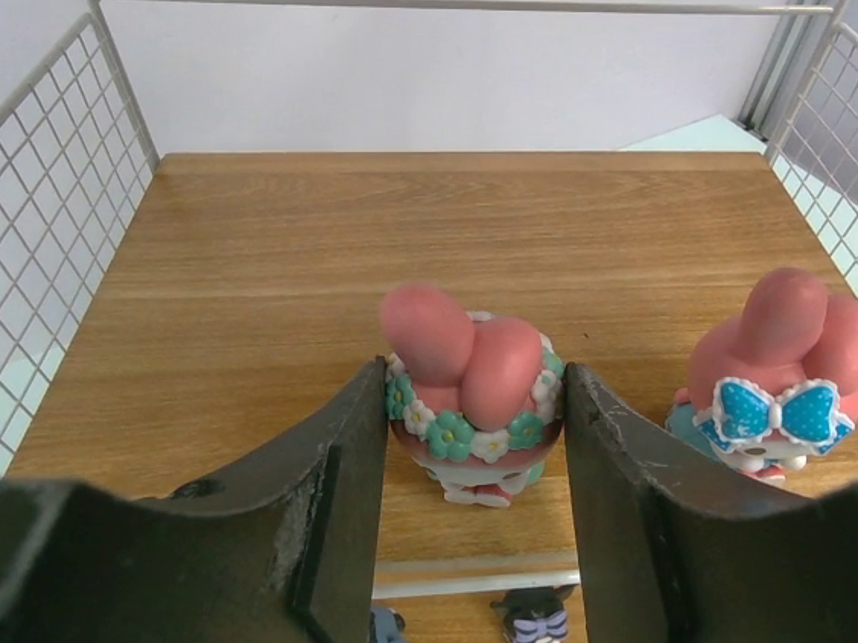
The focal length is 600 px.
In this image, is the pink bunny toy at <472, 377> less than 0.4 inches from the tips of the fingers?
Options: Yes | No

No

